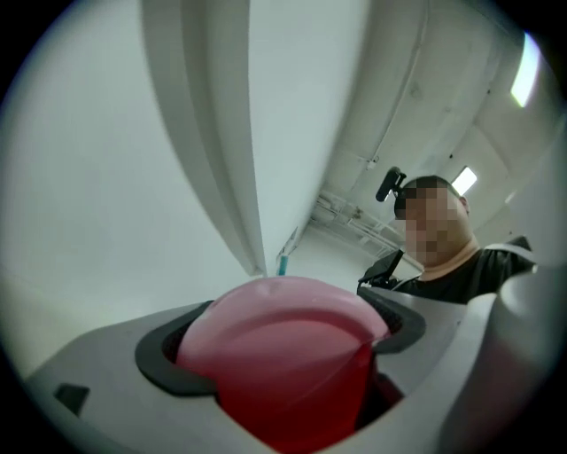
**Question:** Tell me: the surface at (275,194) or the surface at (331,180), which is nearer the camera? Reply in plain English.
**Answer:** Of the surface at (275,194) and the surface at (331,180), the camera is closer to the surface at (275,194).

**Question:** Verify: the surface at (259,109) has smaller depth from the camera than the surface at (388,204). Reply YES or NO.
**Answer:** YES

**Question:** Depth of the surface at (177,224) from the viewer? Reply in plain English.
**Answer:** The estimated depth of the surface at (177,224) from the camera is 42.4 centimetres.

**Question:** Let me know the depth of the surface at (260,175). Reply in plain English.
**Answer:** The photo places the surface at (260,175) at a depth of 46.6 centimetres.

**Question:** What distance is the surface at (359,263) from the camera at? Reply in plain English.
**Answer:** Looking through the camera, the surface at (359,263) is about 267.8 centimetres away.

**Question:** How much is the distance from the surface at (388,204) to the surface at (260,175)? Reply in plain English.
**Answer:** The segment joining the surface at (388,204) and the surface at (260,175) has a length of 245.2 centimetres.

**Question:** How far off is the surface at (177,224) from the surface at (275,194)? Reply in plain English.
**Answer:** The vector from the surface at (275,194) to the surface at (177,224) has a length of 46.9 centimetres.

